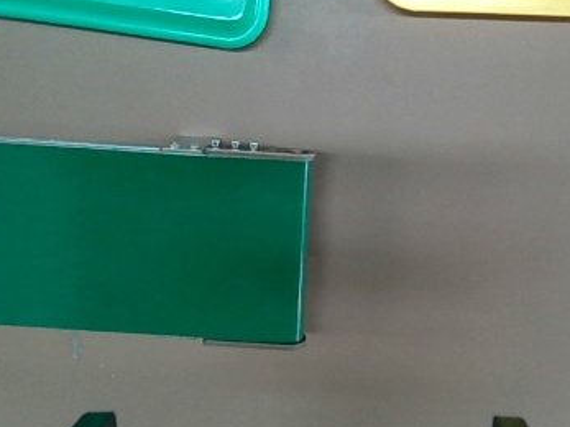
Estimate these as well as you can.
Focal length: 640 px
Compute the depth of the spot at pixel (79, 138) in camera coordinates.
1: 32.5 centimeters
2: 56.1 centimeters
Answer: 2
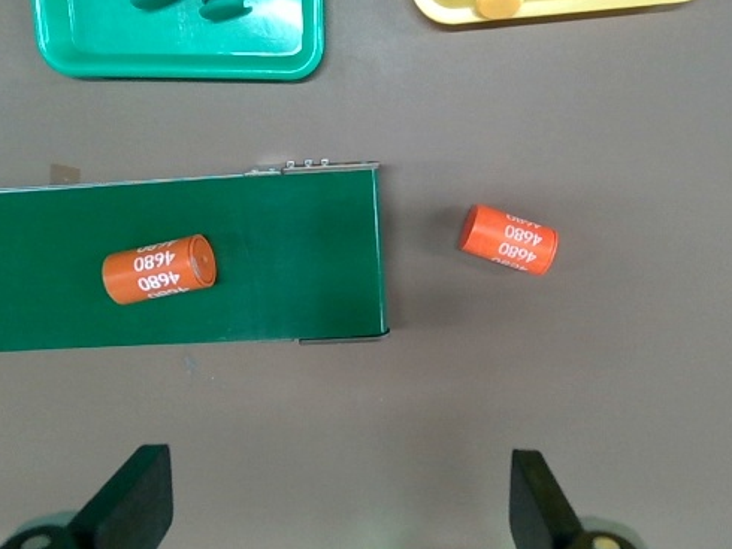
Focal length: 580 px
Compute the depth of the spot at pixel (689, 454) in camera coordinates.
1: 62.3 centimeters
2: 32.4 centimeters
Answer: 1
